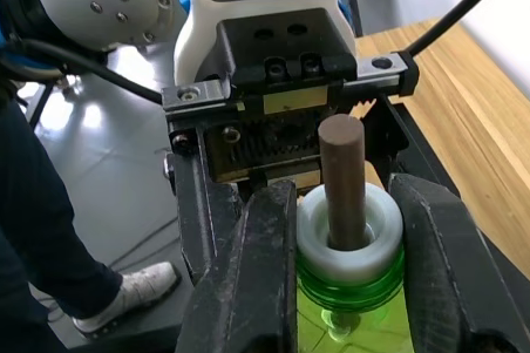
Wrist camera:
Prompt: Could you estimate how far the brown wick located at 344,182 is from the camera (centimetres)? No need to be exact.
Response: 8

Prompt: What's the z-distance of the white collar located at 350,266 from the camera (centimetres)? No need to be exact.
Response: 8

